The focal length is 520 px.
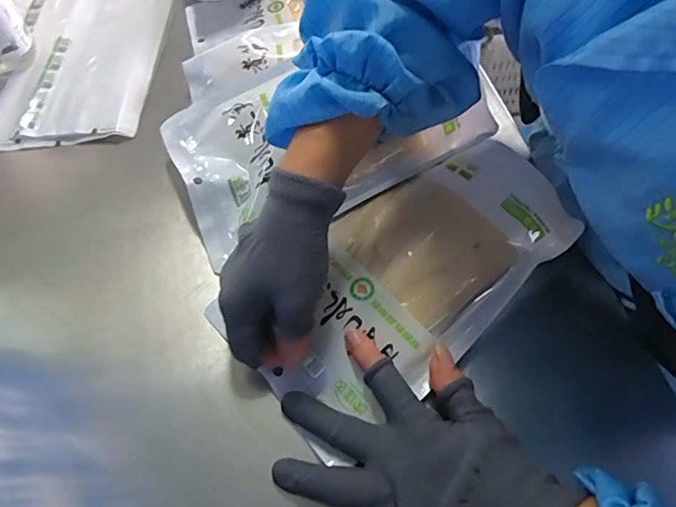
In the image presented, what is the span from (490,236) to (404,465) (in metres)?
0.17

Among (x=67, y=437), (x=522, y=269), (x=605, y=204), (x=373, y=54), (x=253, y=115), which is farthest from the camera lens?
(x=67, y=437)

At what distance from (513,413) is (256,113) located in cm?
32.2

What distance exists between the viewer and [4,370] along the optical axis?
66.5 centimetres

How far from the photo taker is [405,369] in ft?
1.18

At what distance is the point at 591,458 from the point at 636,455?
28mm

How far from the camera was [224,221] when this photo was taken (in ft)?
1.43

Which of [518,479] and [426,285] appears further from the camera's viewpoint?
[426,285]

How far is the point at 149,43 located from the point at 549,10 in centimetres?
45.8

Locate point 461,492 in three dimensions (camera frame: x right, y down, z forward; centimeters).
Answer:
(6.7, 12.9, 28.5)

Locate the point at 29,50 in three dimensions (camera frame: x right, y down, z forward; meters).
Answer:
(-0.335, -0.221, 0.558)

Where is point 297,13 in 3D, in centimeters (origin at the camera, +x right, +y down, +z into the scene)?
(-4.3, -25.2, 54.8)

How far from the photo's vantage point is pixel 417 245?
15.37 inches

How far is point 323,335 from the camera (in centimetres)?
36.8

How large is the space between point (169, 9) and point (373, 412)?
0.51 meters

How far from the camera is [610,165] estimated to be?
24.7 cm

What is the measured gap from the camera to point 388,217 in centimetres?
40.7

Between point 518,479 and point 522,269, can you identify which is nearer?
point 518,479

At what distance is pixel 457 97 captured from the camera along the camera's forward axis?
13.89 inches

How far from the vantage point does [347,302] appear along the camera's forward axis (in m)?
0.37

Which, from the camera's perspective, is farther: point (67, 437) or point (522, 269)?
point (67, 437)

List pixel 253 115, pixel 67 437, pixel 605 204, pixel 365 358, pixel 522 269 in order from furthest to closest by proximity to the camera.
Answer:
pixel 67 437, pixel 253 115, pixel 522 269, pixel 365 358, pixel 605 204

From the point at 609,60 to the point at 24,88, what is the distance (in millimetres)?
558
